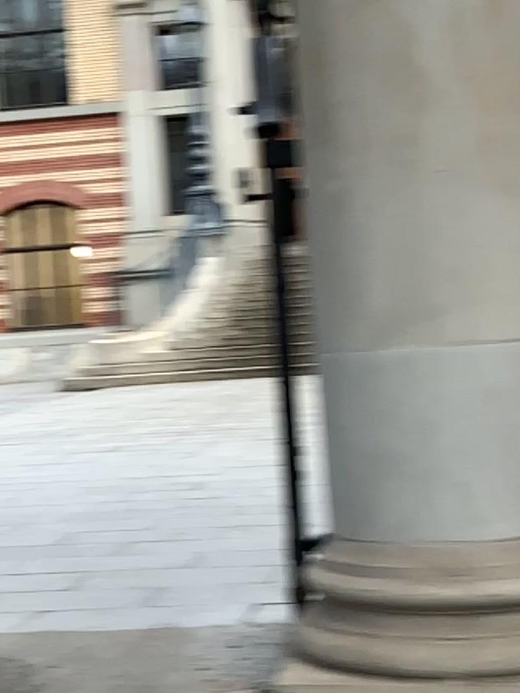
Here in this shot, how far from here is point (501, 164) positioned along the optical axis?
2.00 m

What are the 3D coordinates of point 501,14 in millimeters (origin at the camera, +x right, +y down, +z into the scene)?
(361, -496, 2008)

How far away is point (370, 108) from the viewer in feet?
6.54

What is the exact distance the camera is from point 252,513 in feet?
15.4

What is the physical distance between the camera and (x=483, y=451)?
1.98 m

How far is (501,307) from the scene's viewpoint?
78.4 inches

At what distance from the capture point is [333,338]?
2039 millimetres

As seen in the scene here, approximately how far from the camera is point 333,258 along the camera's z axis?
6.67 ft

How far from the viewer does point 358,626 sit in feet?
6.51

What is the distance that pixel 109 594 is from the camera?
147 inches
